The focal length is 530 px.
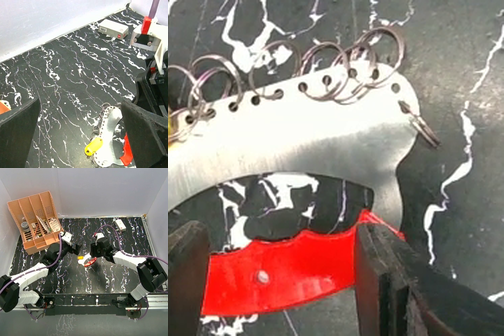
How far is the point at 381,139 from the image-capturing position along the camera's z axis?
0.674ft

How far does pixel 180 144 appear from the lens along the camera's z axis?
22.1 centimetres

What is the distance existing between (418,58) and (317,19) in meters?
0.04

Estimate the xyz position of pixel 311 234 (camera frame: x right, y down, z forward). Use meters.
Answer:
(-0.010, 0.026, 0.210)

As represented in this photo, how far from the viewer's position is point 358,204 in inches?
8.23

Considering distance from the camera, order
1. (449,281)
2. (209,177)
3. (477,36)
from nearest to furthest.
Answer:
1. (449,281)
2. (477,36)
3. (209,177)

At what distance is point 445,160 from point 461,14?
5.4 cm

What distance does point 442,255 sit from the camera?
20.4 centimetres

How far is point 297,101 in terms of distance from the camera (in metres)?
0.21

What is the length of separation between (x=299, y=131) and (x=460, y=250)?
78 mm

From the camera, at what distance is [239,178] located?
218 mm

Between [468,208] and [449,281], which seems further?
[468,208]

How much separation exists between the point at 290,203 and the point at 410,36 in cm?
8.0

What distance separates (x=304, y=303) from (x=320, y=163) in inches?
2.23

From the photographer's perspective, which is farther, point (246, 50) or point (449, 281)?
point (246, 50)

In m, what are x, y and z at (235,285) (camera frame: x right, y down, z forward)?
(-0.041, 0.048, 0.215)

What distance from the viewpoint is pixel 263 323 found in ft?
0.72

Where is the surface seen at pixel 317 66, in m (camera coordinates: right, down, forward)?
(-0.007, -0.040, 0.209)

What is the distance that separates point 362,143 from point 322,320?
0.242 feet

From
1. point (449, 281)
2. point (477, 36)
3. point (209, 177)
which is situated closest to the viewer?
point (449, 281)

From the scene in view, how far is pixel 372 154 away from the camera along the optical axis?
0.21m

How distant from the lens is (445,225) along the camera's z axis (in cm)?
20.3

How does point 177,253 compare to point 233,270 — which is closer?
point 177,253
